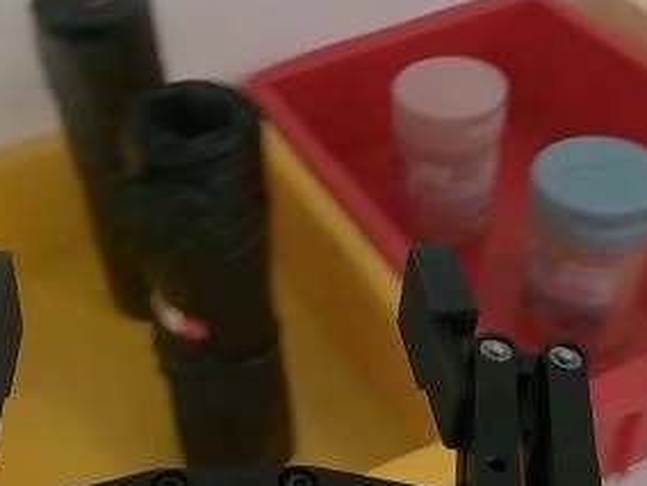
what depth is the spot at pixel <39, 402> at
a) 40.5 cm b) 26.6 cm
a
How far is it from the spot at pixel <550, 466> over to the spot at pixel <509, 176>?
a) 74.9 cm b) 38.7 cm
b
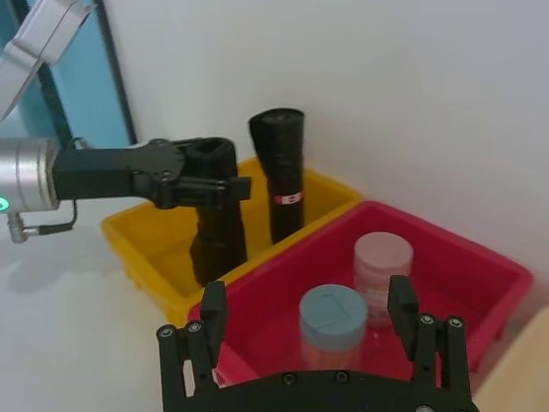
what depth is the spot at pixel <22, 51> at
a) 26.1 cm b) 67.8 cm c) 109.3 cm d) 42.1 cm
a
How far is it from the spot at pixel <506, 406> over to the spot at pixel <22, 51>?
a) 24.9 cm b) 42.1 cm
b
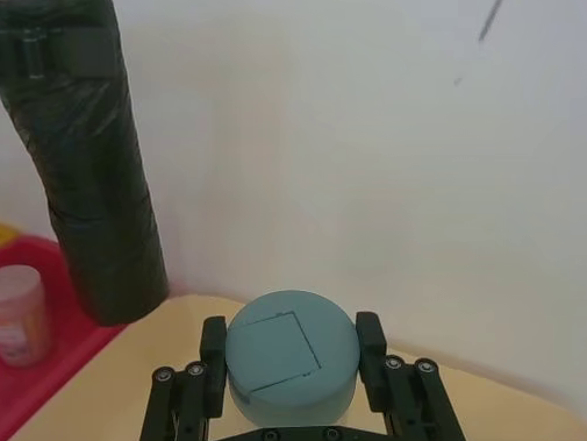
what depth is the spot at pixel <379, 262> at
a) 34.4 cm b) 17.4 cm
a
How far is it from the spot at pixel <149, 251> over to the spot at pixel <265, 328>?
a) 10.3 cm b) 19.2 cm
a
